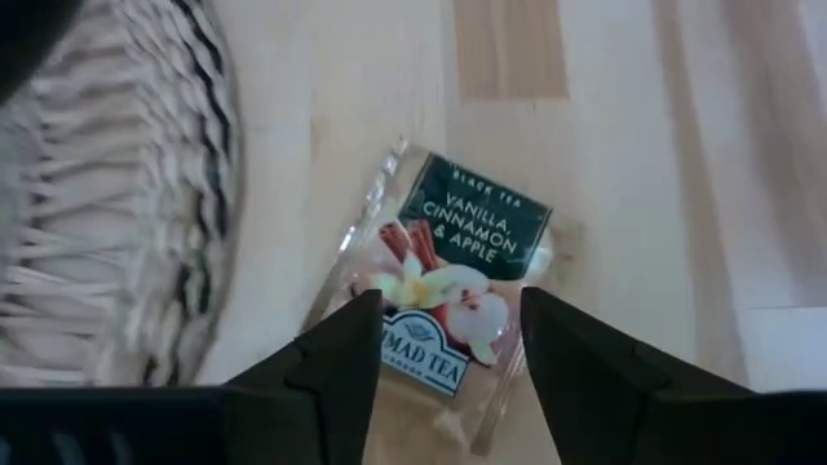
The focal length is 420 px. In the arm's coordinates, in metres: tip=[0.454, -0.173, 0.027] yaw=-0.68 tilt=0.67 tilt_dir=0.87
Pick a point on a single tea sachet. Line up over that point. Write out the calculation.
Single tea sachet: pixel (446, 291)
Spot straight below the gripper: (448, 318)
Error right in the picture ≈ 0.000 m
Error up in the picture ≈ 0.008 m
Picture right, in the arm's axes = (cos(yaw), sin(yaw)) = (cos(-0.68), sin(-0.68)) = (0.778, -0.629)
Picture up, in the arm's axes = (-sin(yaw), cos(yaw)) = (0.629, 0.778)
Move = error right * picture right + error up * picture up = 0.000 * (0.778, -0.629) + 0.008 * (0.629, 0.778) = (0.005, 0.006) m
Goal = tip + move = (0.454, -0.173) + (0.005, 0.006) = (0.459, -0.167) m
Length of the move = sqrt(0.005^2 + 0.006^2) = 0.008 m
Lined up to begin with (within 0.02 m)? 0.008 < 0.02, so yes
